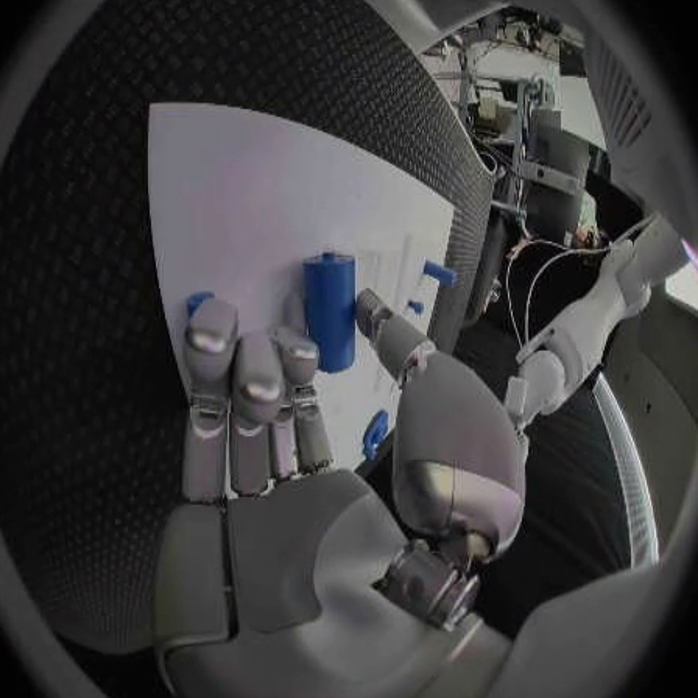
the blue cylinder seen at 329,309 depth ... 13.6 cm.
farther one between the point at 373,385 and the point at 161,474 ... The point at 373,385.
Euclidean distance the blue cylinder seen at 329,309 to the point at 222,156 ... 9.6 cm.
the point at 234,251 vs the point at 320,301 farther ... The point at 320,301.
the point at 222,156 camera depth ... 7.3 cm.
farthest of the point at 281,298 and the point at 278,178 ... The point at 281,298.
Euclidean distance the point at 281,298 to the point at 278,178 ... 6.0 cm.
